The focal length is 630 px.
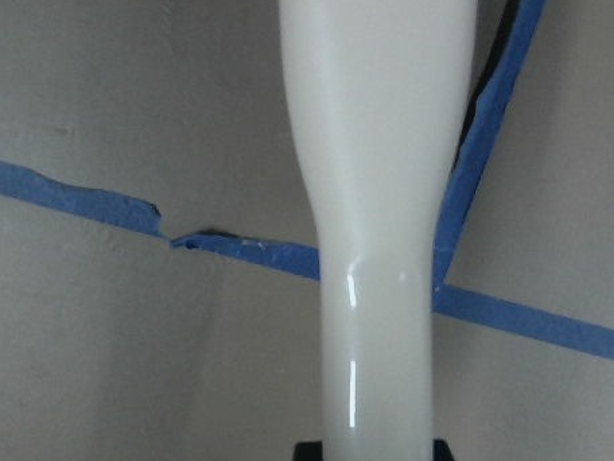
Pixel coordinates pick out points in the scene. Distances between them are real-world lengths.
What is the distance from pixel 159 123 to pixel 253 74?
3.1cm

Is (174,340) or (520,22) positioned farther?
(174,340)

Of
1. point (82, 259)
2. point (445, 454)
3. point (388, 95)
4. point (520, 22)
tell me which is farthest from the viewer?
point (82, 259)

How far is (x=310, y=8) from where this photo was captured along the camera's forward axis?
11.9 cm

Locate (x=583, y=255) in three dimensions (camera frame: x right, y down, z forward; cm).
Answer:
(8.5, 0.8, 19.0)

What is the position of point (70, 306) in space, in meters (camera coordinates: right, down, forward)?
(-0.074, 0.024, 0.197)

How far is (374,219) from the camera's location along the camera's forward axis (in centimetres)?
12.1

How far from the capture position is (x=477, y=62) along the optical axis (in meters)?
0.17

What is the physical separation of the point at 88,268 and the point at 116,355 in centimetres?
3.0

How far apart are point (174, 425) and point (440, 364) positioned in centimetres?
9.1

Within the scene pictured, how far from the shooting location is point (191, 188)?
0.613ft

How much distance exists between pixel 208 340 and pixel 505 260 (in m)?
0.10

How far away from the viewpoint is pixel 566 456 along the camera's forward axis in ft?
0.69

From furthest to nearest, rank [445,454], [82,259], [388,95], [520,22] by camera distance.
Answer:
[82,259]
[520,22]
[445,454]
[388,95]

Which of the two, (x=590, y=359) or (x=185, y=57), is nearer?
(x=185, y=57)

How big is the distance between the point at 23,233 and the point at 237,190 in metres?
0.07

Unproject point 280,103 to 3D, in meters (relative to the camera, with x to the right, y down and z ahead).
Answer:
(-0.007, -0.036, 0.180)

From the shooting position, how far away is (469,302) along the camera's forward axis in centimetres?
19.5

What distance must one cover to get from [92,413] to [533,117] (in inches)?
6.58

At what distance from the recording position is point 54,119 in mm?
182

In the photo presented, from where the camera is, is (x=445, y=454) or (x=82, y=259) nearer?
(x=445, y=454)

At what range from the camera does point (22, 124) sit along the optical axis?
18.2cm

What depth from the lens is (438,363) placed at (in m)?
0.20
